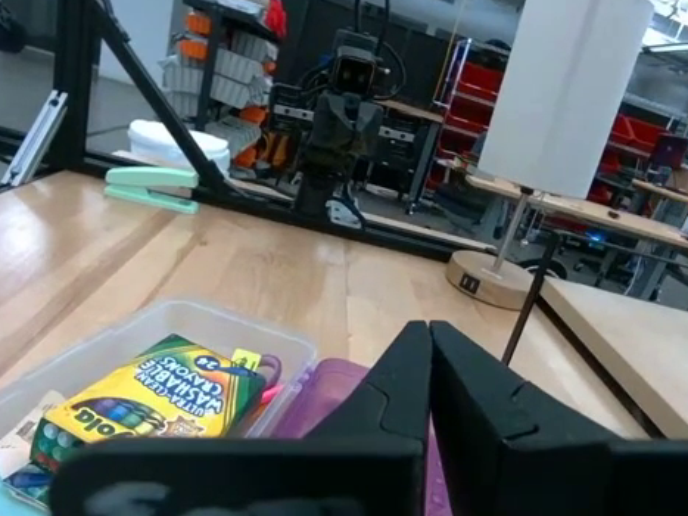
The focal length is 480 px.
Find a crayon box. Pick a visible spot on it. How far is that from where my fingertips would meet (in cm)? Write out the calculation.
Where the fingertips would meet: pixel (426, 338), depth ≈ 10.9 cm
Crayon box: pixel (181, 392), depth ≈ 27.1 cm
Ahead = object depth - fingertip depth = 27.1 - 10.9 = 16.2 cm
Right of the fingertips ≈ -12.3 cm
Down from the fingertips ≈ 5.9 cm
Distance = √(ahead² + right² + down²) = √(16.2² + (-12.3)² + 5.9²) = 21.2 cm
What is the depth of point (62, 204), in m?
0.57
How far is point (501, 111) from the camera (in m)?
0.64
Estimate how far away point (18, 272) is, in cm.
41.7
